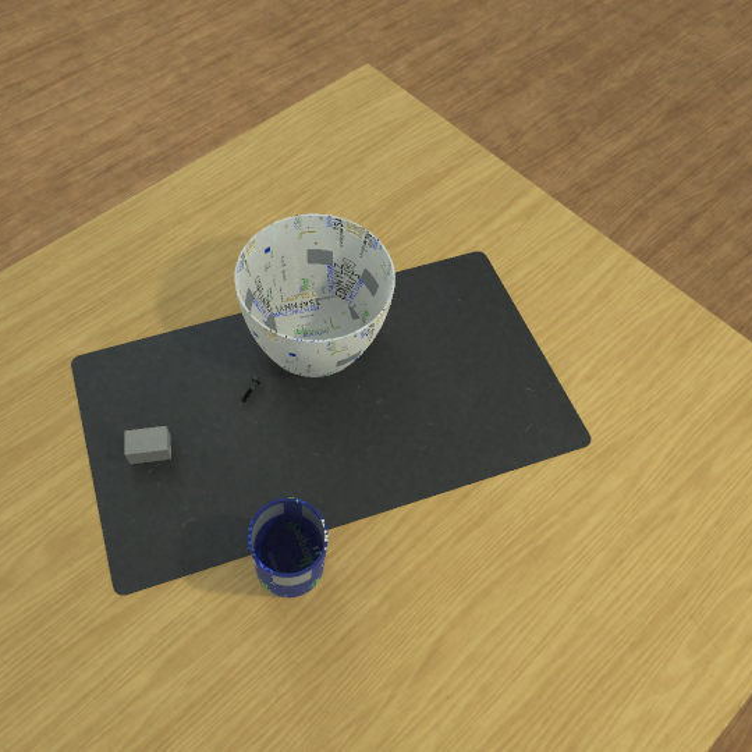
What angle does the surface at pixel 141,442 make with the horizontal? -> 0°
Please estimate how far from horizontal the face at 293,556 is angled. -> 0°
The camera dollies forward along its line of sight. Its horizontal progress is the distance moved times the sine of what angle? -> 30°
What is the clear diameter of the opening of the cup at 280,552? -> 0.061 meters
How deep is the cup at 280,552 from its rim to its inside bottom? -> 0.073 meters
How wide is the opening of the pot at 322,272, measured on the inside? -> 0.152 meters
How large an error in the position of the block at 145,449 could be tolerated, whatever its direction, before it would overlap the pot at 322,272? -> 0.123 meters
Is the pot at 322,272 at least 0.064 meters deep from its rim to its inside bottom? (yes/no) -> Yes
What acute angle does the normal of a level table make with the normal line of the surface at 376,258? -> 85°
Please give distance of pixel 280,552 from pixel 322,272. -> 0.312 meters
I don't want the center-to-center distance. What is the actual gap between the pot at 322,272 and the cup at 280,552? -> 0.143 meters
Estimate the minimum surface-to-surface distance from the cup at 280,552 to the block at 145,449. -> 0.125 meters
